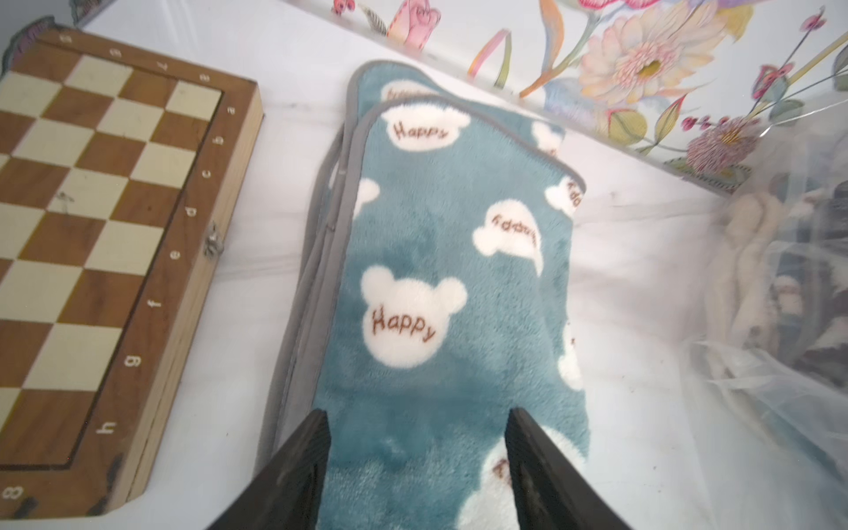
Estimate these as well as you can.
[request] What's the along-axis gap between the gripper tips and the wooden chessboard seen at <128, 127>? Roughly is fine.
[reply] Approximately 13 cm.
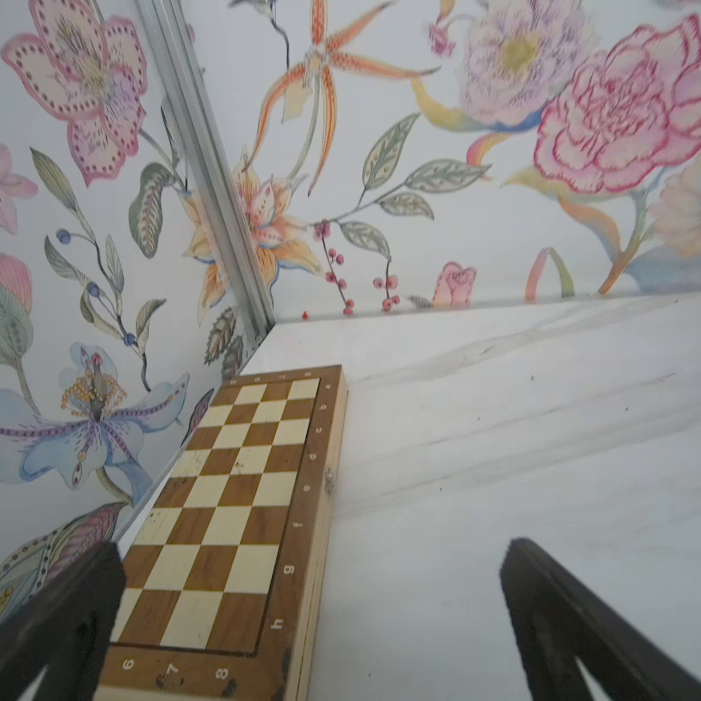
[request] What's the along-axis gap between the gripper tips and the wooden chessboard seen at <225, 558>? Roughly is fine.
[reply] Approximately 9 cm.
